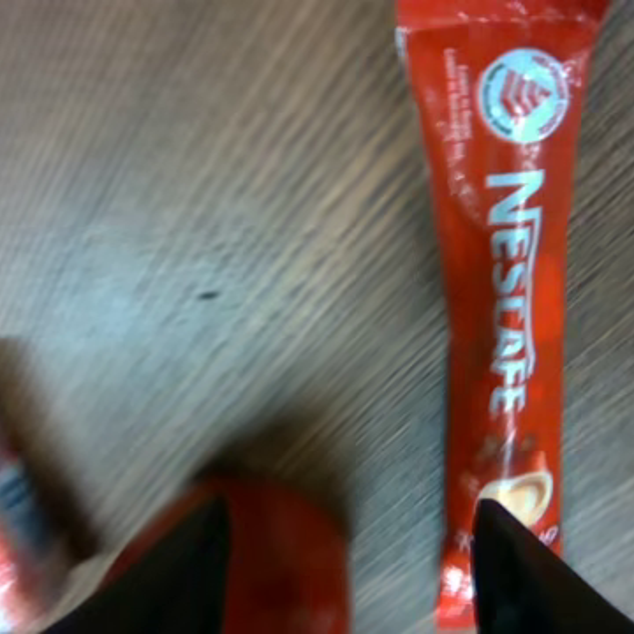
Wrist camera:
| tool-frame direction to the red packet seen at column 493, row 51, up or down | up |
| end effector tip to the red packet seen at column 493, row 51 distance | 0.08m |
